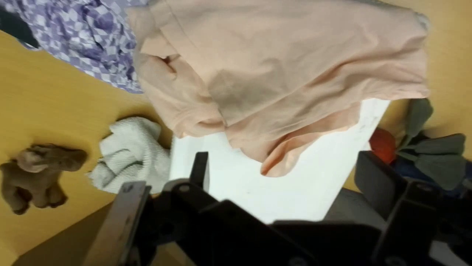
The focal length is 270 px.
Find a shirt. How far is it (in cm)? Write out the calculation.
Pixel: (280, 62)
Edge pixels: (142, 88), (427, 88)
Apparent span = 427 - 142 = 285 px
Physical span ≈ 33.1 cm
Distance from the camera = focal length · physical span / apparent span = 270 · 33.1 / 285 = 31.4 cm
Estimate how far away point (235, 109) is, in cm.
30.9
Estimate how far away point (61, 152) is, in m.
0.548
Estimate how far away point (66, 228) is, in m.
0.683
